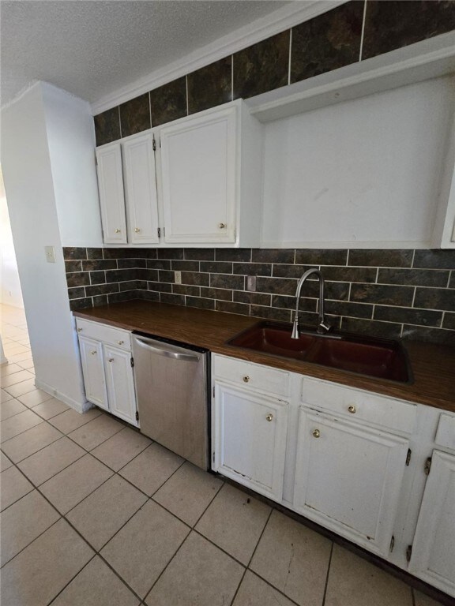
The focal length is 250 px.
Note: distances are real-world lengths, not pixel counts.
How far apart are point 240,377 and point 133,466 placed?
1022mm

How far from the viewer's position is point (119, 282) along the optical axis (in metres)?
2.26

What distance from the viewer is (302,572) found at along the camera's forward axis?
41.9 inches

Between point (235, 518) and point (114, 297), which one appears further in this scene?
point (114, 297)

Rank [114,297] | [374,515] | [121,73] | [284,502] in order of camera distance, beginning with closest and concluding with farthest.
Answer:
[374,515]
[284,502]
[121,73]
[114,297]

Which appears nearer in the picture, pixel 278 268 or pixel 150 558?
pixel 150 558

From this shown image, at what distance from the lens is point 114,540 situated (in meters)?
1.18

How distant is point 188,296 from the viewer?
2070 mm

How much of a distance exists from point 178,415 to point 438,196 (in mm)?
1783

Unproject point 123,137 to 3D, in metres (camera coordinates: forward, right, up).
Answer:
(1.78, -0.75, 1.20)

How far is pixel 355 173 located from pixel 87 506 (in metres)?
2.33

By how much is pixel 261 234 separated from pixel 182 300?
0.89 metres

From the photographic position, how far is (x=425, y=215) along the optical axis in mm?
1220

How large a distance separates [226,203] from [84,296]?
1391 millimetres

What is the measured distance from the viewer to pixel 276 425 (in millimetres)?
1170

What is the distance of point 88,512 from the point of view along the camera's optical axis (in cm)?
130

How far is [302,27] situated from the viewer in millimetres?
1087

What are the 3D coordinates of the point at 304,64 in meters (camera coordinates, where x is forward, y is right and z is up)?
(1.11, 0.35, 1.08)

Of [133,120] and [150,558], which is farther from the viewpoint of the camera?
[133,120]

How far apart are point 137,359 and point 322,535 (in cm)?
136

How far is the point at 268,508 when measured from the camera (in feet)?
4.36

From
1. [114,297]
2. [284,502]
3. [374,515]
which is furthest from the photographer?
[114,297]

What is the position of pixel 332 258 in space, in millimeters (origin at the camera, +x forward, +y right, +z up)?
(1438, 618, 261)
